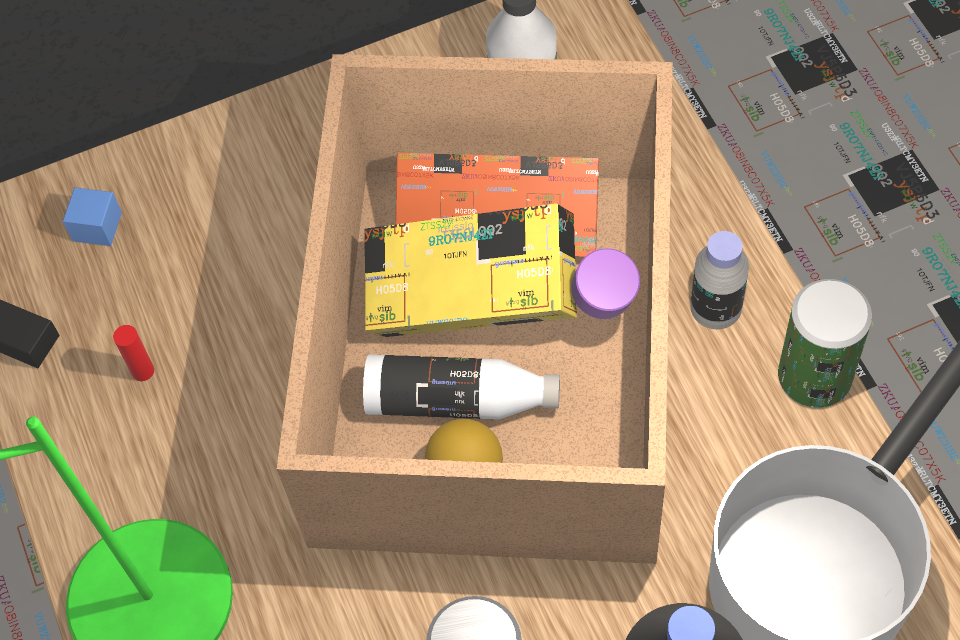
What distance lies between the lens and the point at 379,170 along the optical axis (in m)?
1.647

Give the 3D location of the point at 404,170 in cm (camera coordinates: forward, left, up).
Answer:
(155.9, 6.9, 13.7)

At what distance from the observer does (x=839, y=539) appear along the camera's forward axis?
1444 millimetres

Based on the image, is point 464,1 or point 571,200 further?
point 464,1

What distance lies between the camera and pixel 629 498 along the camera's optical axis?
4.347 ft

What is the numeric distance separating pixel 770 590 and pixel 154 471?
54.7 centimetres

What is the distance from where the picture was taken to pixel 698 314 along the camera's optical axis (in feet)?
5.062

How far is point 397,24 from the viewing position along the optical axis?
1.912 m

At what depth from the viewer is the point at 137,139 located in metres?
1.685

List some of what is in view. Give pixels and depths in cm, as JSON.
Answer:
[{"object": "pot", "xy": [827, 536], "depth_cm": 144.6}, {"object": "bottle", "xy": [719, 281], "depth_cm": 148.1}]

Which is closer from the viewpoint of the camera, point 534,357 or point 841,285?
point 841,285

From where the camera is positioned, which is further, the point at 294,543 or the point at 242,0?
the point at 242,0

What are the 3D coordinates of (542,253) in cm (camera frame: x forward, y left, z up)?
(146.1, -5.4, 5.7)

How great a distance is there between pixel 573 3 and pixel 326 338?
49.8cm

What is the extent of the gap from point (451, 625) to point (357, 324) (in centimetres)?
35.5

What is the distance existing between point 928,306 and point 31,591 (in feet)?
4.091

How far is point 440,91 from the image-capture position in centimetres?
152.6

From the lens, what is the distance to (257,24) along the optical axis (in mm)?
1815
